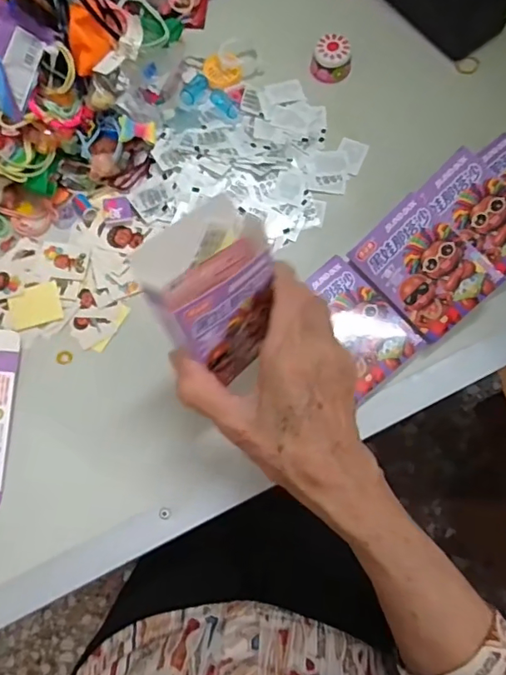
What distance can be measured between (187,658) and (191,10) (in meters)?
0.540

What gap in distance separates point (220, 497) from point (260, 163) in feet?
0.857

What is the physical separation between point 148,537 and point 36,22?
387mm

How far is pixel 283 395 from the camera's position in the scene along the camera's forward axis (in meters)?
0.277

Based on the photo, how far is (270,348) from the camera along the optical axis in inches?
10.97

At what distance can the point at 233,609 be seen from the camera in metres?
0.412

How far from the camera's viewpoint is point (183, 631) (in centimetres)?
39.9

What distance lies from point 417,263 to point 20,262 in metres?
0.307

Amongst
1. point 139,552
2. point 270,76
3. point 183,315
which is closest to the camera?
point 183,315

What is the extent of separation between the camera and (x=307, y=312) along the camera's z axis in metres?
0.293

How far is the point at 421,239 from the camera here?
0.373 meters

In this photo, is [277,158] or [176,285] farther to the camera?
[277,158]

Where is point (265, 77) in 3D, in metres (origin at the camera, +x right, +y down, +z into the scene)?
(0.012, -0.234, 0.468)

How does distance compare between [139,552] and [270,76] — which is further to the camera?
[270,76]

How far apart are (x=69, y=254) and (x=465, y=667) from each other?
1.277ft

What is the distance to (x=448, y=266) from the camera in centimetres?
36.7

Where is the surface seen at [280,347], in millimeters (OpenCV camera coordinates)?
(15, 6, 277)

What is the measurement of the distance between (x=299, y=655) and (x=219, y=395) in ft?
0.698

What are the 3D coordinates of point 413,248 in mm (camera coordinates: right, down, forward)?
(115, -64, 376)

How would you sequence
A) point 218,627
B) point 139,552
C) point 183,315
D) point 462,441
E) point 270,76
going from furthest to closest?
point 462,441, point 270,76, point 218,627, point 139,552, point 183,315

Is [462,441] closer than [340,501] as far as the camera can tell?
No

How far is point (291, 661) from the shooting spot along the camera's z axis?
362 mm

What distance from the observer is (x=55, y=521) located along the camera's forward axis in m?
0.387
